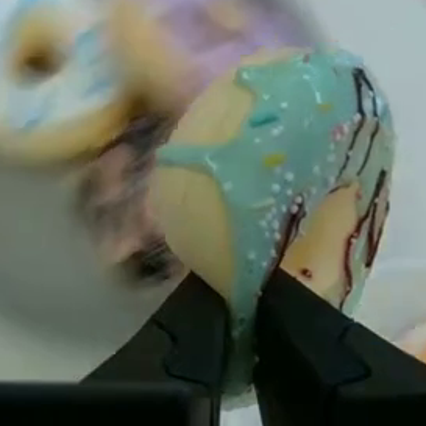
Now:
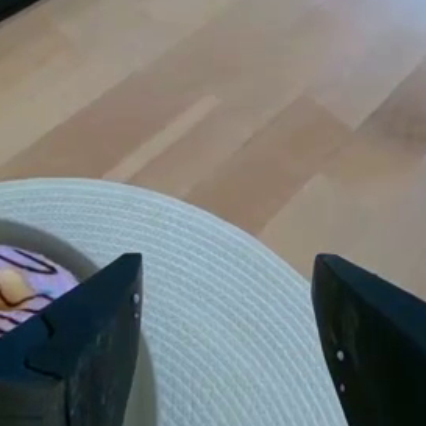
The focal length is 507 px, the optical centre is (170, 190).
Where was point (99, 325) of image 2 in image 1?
on the gripper
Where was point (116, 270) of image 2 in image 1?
on the gripper
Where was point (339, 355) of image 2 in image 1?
on the gripper
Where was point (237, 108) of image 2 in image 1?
out of view
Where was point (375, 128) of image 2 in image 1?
out of view
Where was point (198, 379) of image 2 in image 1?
hidden
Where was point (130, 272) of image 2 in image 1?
on the gripper
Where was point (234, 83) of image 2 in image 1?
out of view
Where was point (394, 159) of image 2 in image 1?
out of view
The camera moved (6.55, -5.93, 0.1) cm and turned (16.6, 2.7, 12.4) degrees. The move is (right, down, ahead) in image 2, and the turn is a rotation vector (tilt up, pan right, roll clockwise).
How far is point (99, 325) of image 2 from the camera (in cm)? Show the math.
In image 1: it moves with the camera, so can't triangulate
Depth: about 7.0 cm
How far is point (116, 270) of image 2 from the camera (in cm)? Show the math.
In image 1: it moves with the camera, so can't triangulate
Depth: about 9.4 cm
